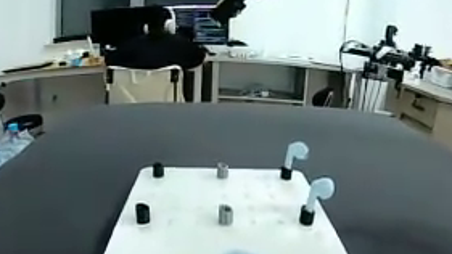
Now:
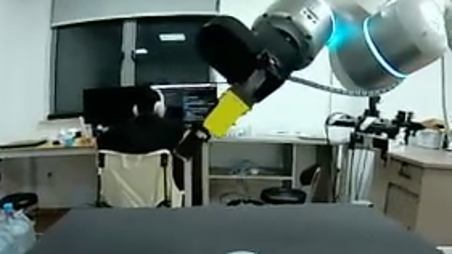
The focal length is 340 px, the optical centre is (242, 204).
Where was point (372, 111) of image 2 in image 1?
[388, 42]
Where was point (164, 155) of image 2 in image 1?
[175, 70]
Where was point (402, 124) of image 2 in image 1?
[419, 57]
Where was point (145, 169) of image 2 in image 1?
[154, 84]
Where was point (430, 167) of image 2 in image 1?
[445, 102]
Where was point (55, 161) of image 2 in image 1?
[60, 83]
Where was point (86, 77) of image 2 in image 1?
[94, 1]
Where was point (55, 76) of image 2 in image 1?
[62, 0]
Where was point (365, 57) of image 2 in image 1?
out of view
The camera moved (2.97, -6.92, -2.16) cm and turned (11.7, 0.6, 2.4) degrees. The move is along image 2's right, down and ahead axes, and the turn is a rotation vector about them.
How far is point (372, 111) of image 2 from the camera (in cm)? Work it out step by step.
Match in image 1: (388, 42)
Lens distortion: too large to triangulate
Depth: about 210.3 cm
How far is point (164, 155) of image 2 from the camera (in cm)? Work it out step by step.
Match in image 1: (175, 70)
Lens distortion: too large to triangulate
Depth: about 175.4 cm
